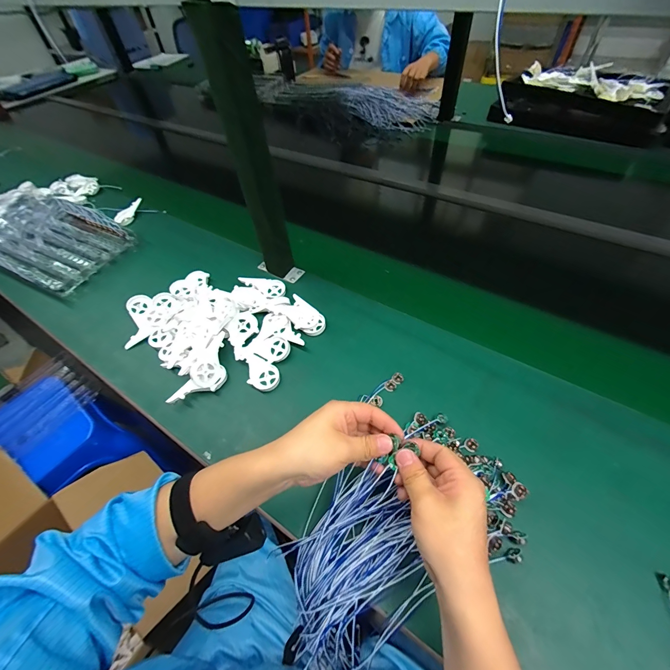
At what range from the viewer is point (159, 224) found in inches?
31.21

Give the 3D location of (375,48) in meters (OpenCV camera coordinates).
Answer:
(0.181, -1.281, 1.421)

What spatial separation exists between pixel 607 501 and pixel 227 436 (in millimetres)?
497

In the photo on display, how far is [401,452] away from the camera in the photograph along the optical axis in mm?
317

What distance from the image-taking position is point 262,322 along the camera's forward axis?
0.58 meters

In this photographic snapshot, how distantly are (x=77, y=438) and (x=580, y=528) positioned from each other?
1008 millimetres

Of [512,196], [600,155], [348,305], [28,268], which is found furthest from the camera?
[512,196]

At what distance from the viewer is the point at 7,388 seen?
0.85 meters

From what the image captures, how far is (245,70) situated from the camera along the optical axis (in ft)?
1.35

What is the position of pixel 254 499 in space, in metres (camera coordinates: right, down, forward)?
(-0.081, 0.166, 0.320)

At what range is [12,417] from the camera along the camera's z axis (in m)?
0.80

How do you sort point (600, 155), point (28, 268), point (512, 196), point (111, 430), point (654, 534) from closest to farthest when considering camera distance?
point (654, 534) → point (28, 268) → point (111, 430) → point (600, 155) → point (512, 196)

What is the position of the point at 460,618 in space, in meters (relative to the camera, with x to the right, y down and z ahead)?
(0.093, 0.210, 0.235)

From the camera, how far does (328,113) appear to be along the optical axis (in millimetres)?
1125

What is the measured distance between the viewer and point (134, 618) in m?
0.30

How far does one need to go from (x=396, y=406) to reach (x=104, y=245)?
30.35 inches

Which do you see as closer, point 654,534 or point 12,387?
point 654,534

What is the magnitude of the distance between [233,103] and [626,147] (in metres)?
1.17

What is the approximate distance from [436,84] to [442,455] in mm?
1464

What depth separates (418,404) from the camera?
47.7 centimetres

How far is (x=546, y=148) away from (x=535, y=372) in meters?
1.00

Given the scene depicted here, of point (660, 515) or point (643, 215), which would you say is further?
point (643, 215)

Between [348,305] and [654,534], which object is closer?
[654,534]
